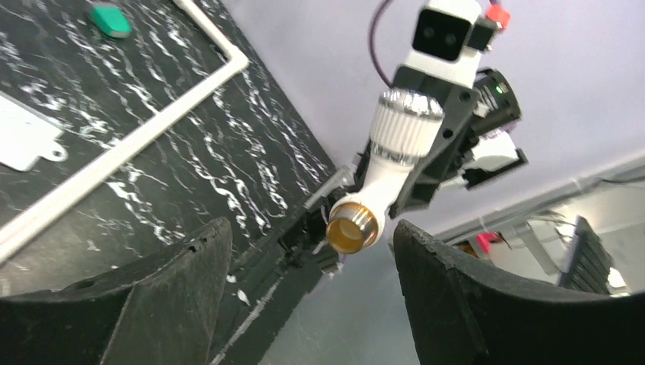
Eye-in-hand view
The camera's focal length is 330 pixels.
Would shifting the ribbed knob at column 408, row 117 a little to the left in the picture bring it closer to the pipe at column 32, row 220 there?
yes
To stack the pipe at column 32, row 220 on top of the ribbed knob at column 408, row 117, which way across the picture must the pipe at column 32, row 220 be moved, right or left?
right
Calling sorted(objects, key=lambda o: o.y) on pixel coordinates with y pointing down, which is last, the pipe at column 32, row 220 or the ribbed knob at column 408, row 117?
the pipe
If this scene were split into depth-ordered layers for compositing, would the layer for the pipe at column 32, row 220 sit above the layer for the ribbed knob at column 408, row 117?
no
